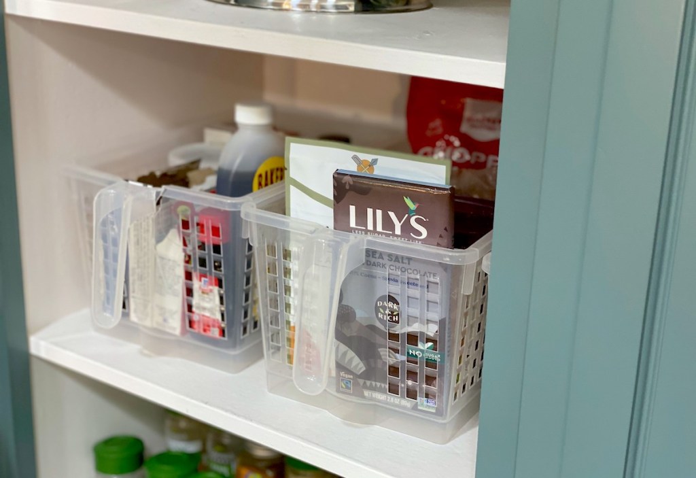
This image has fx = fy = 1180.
Query: If you measured the plastic bin handle at (x=320, y=305) with a tape, what would you get along its longest side? A rough figure will do.
Result: Probably 11 centimeters.
Query: What's the depth of the plastic bin handle at (x=320, y=305) in this frame? A rough figure will do.
Result: About 78 centimeters.
